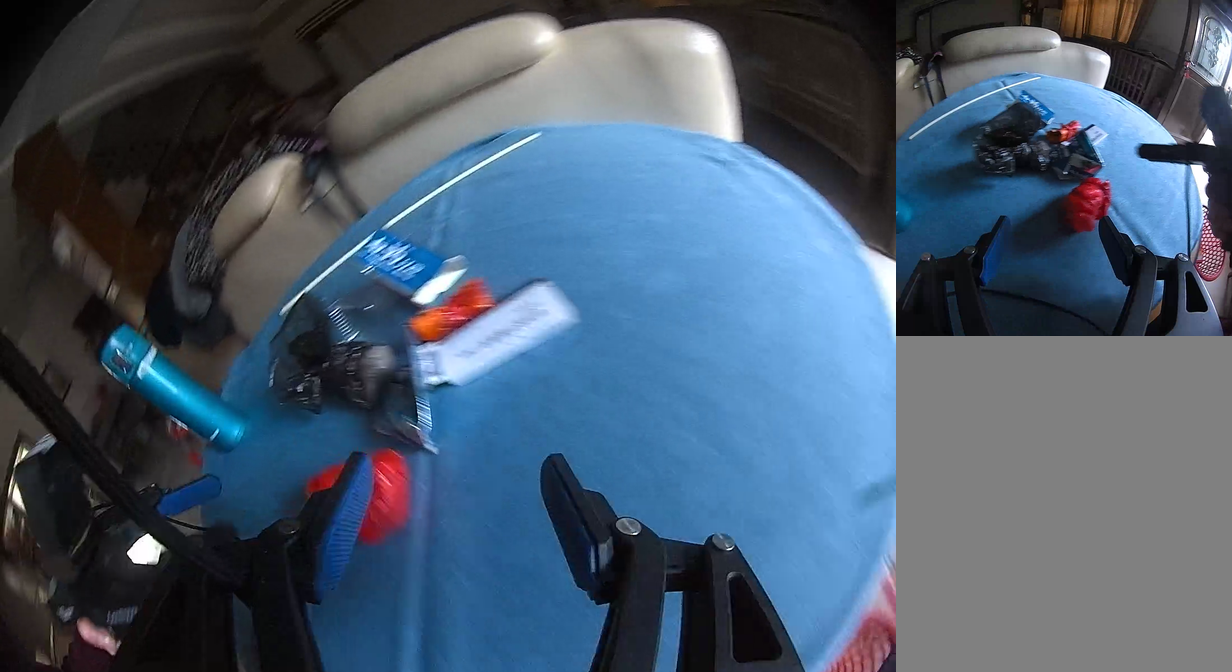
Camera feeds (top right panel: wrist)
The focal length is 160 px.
quick q: point (986,111) under 31 in from the cam? Return a boolean. Answer: True
Give me the range from the camera to the thin white stick seen at (968,103). Answer: 15.6 in
Camera distance of the blue cloth seen at (950,196)? Answer: 7.7 in
How far is the cream sofa seen at (1002,46) from me, looking through this camera? Answer: 18.3 in
the depth at the crumpled red plastic bag seen at (1086,204)? Answer: 7.1 in
How far is point (1133,54) from where the picture was taken? Answer: 57.1 in
